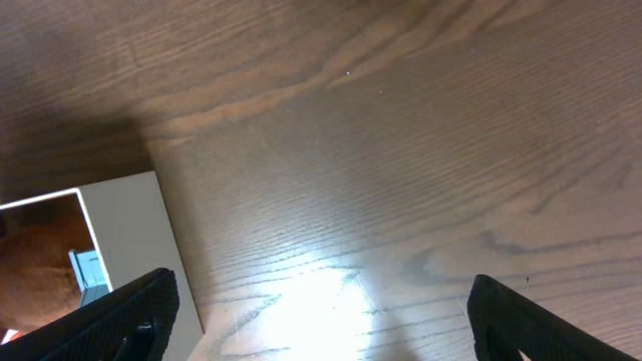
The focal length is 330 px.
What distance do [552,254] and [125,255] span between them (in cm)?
39.2

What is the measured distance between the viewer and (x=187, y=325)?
328 millimetres

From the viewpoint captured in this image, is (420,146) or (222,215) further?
(222,215)

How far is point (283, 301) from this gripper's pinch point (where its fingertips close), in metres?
0.265

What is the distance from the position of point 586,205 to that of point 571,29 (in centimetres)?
16.1

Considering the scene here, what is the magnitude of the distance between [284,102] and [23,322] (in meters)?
0.300

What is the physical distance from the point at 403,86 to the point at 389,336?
252 mm

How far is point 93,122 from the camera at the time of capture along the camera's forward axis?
331 mm

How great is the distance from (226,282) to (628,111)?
416 millimetres

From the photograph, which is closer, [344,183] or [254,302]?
[344,183]

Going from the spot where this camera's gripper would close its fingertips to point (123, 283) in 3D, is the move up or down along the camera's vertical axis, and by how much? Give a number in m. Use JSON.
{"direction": "down", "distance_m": 0.051}

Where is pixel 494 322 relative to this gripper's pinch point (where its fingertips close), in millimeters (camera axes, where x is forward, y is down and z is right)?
(-13, 2, 45)

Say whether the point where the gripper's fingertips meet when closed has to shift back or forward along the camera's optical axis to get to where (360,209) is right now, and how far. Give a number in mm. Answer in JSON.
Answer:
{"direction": "forward", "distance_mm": 227}

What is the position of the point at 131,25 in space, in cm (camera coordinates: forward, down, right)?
(31.5, -15.0, -18.2)

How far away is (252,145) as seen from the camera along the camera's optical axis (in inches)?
12.66

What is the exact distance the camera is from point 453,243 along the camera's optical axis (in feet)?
1.046

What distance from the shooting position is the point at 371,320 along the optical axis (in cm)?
33.6

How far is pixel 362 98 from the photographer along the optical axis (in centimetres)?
30.8

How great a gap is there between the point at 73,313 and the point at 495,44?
34.3 cm

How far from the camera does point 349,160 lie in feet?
1.037

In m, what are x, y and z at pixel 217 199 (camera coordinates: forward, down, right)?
(0.332, 0.020, -0.103)

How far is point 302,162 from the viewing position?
0.320 metres

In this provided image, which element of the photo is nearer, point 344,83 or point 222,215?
point 344,83

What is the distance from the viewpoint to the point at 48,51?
0.324 meters

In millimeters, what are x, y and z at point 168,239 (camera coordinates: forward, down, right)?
(332, 62, -154)
